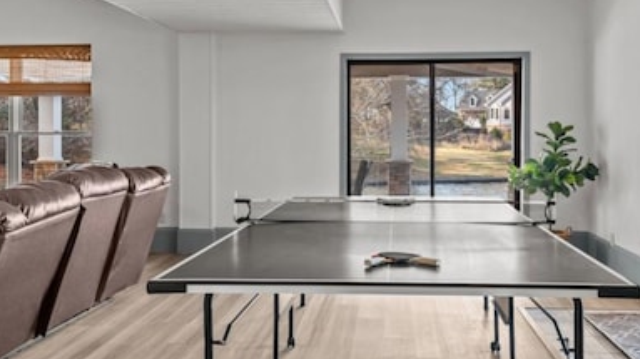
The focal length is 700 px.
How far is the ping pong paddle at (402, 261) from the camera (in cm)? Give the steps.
Opposite edges: (363, 261), (439, 260)
Actual span ≈ 23.8 cm
Apparent span = sqrt((439 - 363)^2 + (261 - 260)^2) = 76 px
Depth = focal length * actual span / apparent span = 700 * 23.8 / 76 = 219.2 cm
